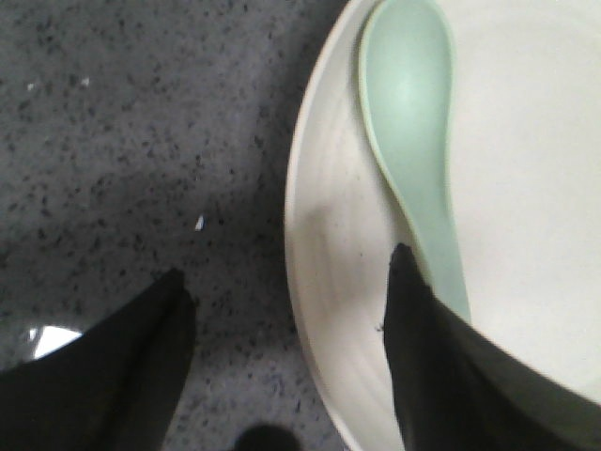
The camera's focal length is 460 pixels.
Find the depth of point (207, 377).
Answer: 158 millimetres
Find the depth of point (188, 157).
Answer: 157 millimetres
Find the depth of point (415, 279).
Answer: 109 millimetres
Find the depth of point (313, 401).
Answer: 169 millimetres
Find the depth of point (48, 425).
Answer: 61 millimetres
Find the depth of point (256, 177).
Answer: 163 millimetres
